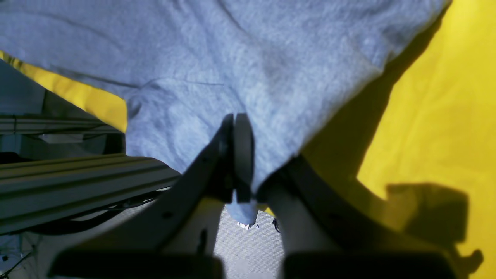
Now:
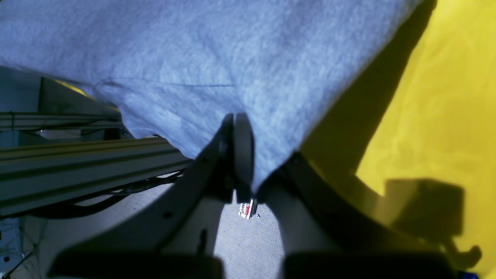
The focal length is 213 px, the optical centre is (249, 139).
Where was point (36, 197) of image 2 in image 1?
[33, 216]
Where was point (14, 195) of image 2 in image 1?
[10, 215]
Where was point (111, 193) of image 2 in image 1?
[107, 209]
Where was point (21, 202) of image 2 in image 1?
[18, 221]
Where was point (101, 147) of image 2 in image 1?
[100, 162]
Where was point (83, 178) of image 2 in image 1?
[80, 196]
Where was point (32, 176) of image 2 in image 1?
[30, 195]
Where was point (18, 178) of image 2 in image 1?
[15, 198]
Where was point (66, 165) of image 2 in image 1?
[64, 183]
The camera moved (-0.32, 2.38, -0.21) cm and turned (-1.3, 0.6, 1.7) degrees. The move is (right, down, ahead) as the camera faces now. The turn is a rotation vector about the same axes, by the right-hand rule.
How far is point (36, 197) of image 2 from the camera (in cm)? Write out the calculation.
Same point in image 1: (33, 216)
Lens distortion: small
Corrected for the turn = (33, 216) rotated by (1.3, -0.6, -1.7) degrees = (33, 218)
Shift in y = 218 - 197 = 21 px
Pixels from centre = 218 - 139 = 79 px
Depth = (focal length × move down - pixels from centre × move ahead) / shift = (213 × 2.38 - 79 × (-0.21)) / 21 = (506.94 - (-16.59)) / 21 = 523.53 / 21 = 24.9 cm
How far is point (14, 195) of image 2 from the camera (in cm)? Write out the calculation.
Same point in image 1: (10, 215)
Lens distortion: too large to triangulate
Depth ≈ 22.5 cm
